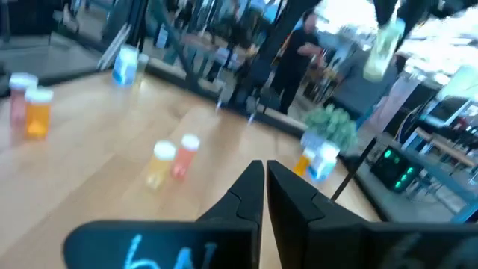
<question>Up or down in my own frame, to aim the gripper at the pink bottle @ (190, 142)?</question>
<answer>Go down.</answer>
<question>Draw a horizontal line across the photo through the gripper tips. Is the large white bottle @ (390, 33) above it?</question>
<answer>Yes.</answer>
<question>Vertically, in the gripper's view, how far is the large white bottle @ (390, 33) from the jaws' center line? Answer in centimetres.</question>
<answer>Around 7.1 cm up, I think.</answer>
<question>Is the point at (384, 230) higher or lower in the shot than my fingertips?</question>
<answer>In the shot, the point at (384, 230) appears lower than the fingertips.</answer>
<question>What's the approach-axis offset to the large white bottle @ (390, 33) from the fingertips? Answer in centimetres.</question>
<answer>Close to 21.6 cm.</answer>
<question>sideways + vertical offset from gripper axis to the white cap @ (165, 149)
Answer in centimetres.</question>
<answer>The gripper should go 10.2 cm left and 6.6 cm down.</answer>
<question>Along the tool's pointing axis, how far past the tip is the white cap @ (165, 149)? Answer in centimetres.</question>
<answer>Estimated 18.1 cm.</answer>
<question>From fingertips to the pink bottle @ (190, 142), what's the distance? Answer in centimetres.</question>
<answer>roughly 25.4 cm</answer>
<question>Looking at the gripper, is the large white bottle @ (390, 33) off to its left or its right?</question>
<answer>It's right for the large white bottle @ (390, 33).</answer>
